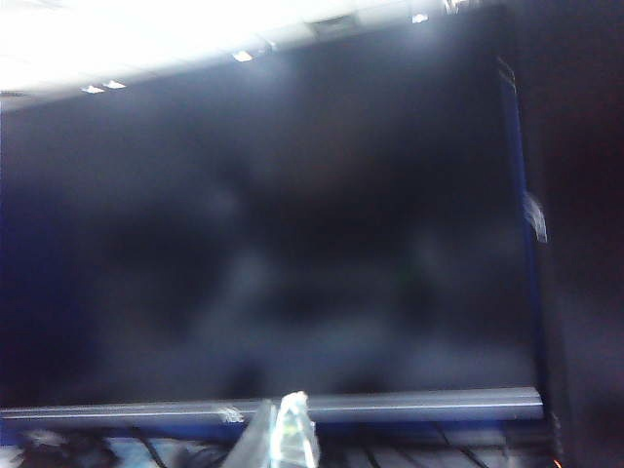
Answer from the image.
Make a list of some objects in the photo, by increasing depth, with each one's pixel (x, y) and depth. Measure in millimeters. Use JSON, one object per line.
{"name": "clear plastic object", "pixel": [533, 212], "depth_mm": 385}
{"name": "large black monitor", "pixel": [341, 216], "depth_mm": 416}
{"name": "black cable", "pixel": [137, 433], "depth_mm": 650}

